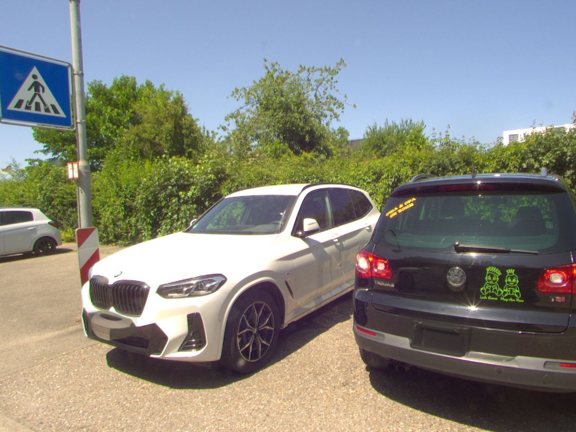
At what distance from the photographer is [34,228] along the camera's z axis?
11.6 meters

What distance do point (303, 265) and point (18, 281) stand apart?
6.98 meters

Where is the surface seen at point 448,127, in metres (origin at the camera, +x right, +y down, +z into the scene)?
(3.16, -1.67, 7.65)

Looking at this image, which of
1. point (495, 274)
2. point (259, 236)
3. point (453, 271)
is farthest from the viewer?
point (259, 236)

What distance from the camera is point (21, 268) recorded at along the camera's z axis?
9746mm

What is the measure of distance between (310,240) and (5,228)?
10.4 m

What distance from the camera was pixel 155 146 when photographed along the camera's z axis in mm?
16806

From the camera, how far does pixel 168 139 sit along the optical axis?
16.6 meters

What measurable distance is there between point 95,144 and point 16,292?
21.6 metres

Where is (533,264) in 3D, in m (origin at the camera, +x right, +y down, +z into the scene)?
(1.43, 0.27, 2.23)

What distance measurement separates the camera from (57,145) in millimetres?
25772

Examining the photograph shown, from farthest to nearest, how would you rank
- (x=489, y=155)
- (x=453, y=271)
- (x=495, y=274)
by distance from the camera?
(x=489, y=155) > (x=453, y=271) > (x=495, y=274)

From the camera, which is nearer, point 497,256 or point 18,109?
point 497,256

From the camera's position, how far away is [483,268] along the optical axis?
2.33m

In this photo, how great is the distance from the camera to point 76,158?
24628mm

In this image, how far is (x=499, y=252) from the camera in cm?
227

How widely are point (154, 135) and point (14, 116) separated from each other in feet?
40.9

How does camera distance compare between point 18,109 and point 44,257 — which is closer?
point 18,109

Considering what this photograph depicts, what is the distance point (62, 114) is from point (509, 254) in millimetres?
5066

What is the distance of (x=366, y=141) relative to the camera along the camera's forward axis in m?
28.6

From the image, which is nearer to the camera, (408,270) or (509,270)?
(509,270)

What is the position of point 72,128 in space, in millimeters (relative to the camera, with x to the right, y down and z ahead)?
(-2724, -1063, 5068)

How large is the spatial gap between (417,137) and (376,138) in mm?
2731
